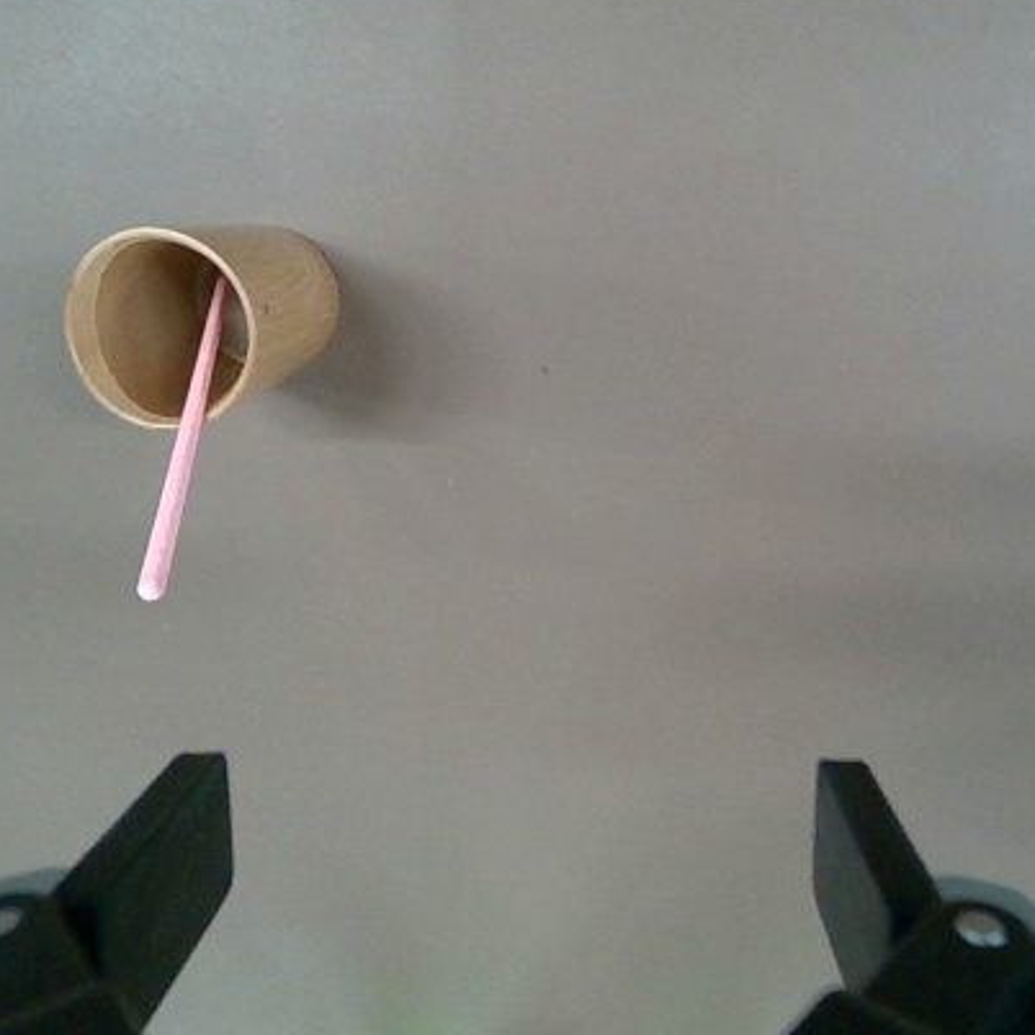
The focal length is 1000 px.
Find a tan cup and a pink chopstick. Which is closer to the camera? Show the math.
Tan cup: pixel (137, 302), depth ≈ 44.7 cm
Pink chopstick: pixel (171, 505), depth ≈ 37.1 cm
Comparison: 37.1 < 44.7
Answer: pink chopstick
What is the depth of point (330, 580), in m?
0.559
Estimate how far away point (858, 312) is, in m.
0.525
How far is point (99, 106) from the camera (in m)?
0.505
